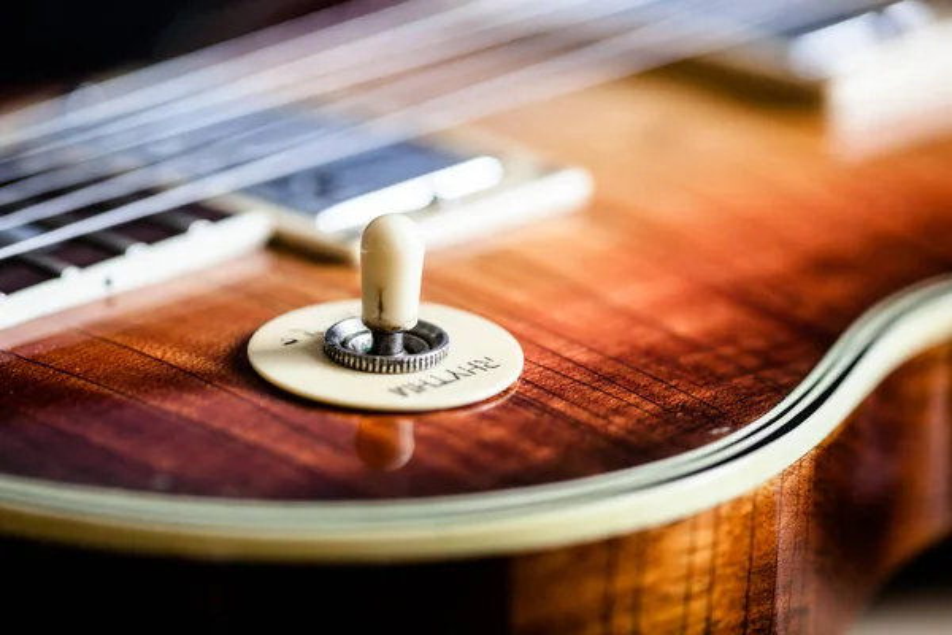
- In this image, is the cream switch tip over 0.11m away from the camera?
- yes
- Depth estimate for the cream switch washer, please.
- approx. 0.252m
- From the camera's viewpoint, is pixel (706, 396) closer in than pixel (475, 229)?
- yes
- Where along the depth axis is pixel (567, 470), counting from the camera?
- approx. 0.240m
